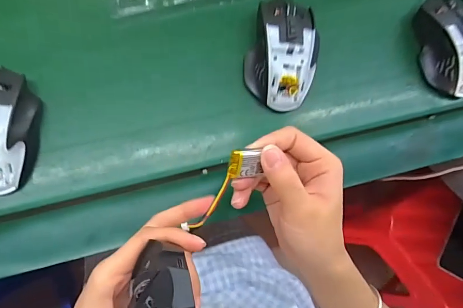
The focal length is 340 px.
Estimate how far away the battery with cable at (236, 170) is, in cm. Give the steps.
Edges: (181, 224), (260, 155)
Actual size ~ 7.5 cm
Apparent size = sqrt((260 - 181)**2 + (224 - 155)**2) = 105 px
Depth = focal length * actual size / apparent size = 340 * 7.5 / 105 = 24.3 cm
